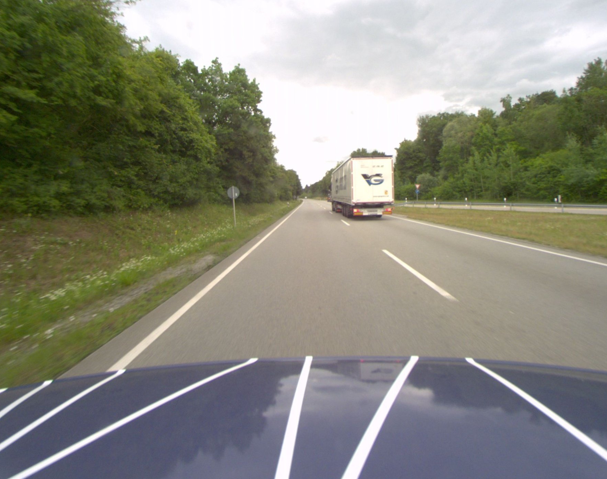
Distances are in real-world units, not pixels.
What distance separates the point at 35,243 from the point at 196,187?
1129 cm

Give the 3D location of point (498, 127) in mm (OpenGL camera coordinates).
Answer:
(44058, 25129, -66757)

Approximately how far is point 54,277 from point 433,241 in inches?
425

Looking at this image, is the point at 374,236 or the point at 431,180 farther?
the point at 431,180

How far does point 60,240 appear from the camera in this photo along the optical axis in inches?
338

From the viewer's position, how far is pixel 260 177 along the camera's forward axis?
134ft

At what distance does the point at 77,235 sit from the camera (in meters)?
9.38

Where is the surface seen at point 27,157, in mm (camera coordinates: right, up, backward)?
(-7738, 2321, -8726)

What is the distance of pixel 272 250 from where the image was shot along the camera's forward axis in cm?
1006

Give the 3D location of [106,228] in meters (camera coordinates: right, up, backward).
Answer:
(-6.67, 0.42, -10.75)

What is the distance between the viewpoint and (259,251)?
9.94 metres

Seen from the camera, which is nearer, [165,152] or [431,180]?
[165,152]

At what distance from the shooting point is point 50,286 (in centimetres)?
703

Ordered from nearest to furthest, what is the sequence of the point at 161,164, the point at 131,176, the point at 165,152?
the point at 131,176, the point at 161,164, the point at 165,152

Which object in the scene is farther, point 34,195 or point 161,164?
point 161,164

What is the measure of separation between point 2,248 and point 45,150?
15.2ft

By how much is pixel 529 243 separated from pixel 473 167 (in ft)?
174

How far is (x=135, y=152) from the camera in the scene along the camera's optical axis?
13.8 metres

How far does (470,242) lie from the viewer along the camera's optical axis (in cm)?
1045

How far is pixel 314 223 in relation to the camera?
19.1m

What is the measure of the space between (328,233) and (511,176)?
163 ft

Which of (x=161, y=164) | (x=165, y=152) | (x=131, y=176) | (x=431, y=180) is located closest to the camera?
(x=131, y=176)

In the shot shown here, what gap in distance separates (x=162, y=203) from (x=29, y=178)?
6.40m
